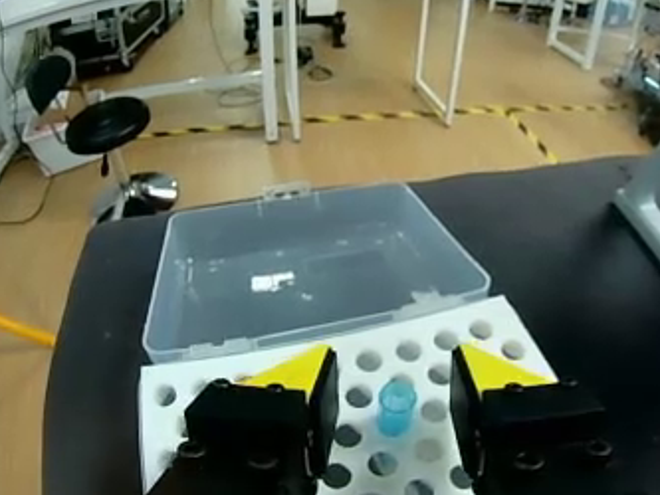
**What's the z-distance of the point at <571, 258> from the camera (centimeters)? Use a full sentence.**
Measured from the camera, the point at <571, 258> is 24.0cm away.

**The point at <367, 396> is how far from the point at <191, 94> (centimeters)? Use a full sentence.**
Measured in 3D, the distance from the point at <191, 94> to the point at <367, 396> is 234.3cm.

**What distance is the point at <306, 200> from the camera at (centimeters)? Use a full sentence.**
Measured from the camera, the point at <306, 200> is 22.5cm away.

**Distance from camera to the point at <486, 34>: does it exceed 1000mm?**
Yep.

